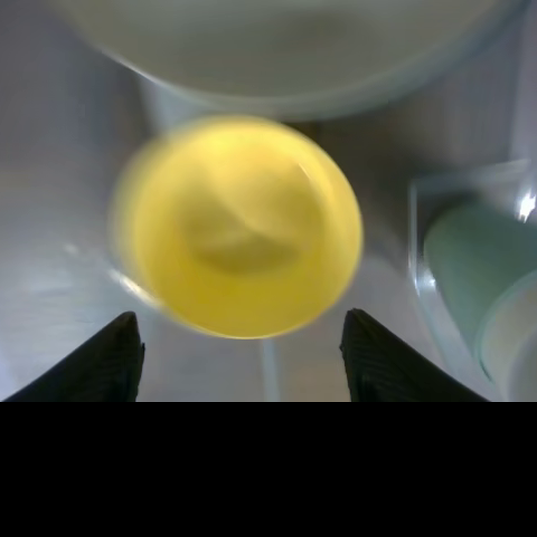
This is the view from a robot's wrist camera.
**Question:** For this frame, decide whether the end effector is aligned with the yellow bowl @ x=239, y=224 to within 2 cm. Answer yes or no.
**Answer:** No

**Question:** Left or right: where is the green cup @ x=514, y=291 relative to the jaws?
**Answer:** Right

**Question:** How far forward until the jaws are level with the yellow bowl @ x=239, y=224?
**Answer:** 12.9 cm

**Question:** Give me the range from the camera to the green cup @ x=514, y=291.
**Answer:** 13.2 cm

